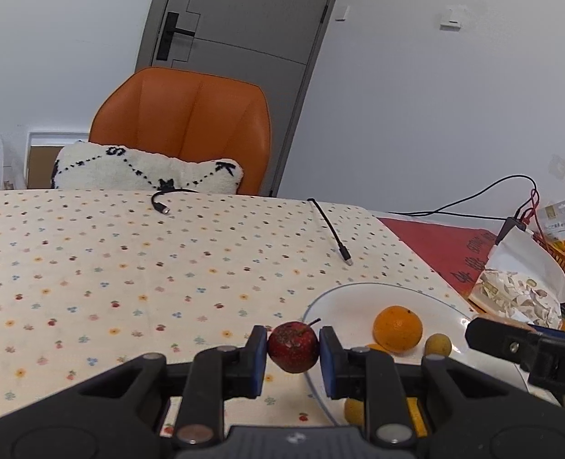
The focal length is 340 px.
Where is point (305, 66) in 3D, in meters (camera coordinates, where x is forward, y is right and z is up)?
(1.650, 0.112, 0.861)

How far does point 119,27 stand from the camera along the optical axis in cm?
119.6

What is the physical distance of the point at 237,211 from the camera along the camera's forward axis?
465mm

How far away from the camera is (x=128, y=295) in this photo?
261mm

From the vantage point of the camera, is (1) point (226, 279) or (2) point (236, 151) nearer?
(1) point (226, 279)

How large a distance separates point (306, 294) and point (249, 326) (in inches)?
3.15

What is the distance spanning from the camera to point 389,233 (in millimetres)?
537

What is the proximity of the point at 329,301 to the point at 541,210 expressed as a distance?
2.281ft

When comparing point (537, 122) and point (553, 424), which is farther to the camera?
point (537, 122)

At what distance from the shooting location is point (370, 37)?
4.177 ft

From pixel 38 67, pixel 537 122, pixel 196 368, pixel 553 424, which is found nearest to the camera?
pixel 553 424

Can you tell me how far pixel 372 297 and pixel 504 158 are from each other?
77.5cm

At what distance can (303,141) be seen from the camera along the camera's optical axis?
5.684ft

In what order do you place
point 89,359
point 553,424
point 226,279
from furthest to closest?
point 226,279
point 89,359
point 553,424

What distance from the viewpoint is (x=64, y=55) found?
1139mm

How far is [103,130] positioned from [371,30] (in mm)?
1160

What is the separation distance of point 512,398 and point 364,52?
152.6cm

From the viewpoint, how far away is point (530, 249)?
0.348m

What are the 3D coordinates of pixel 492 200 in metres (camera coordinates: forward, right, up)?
(0.829, 0.592, 0.093)

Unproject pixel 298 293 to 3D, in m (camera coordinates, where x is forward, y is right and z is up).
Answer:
(0.328, 0.015, -0.063)

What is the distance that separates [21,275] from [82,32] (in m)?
1.442

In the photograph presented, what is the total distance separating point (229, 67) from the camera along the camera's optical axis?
150.2cm
